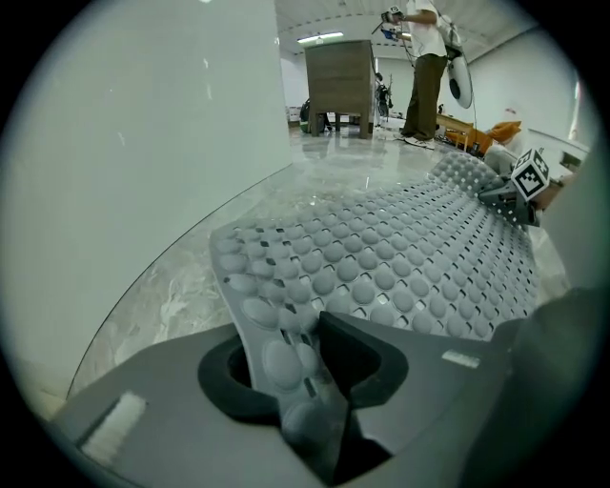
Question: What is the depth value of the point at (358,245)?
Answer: 6.7 inches

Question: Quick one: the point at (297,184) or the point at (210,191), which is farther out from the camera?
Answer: the point at (297,184)

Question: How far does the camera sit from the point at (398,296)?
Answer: 4.7 inches

